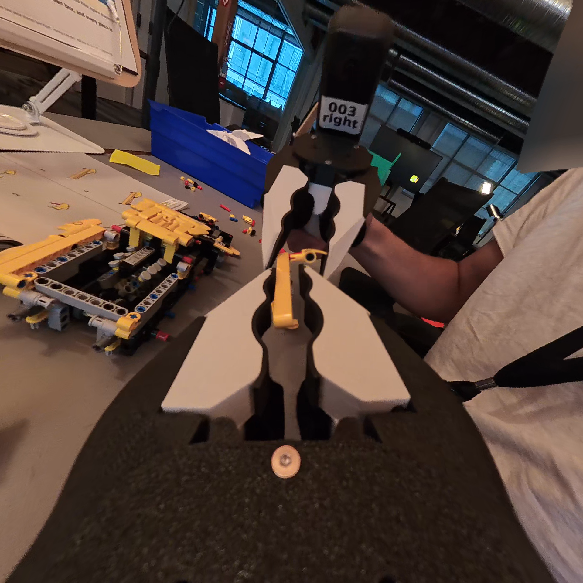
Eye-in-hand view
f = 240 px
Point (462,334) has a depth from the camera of 31.5 cm.
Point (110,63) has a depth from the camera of 36.4 cm.
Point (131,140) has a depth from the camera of 58.0 cm.
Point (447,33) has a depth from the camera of 356.5 cm.
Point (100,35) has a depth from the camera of 35.9 cm.
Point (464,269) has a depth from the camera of 37.9 cm.
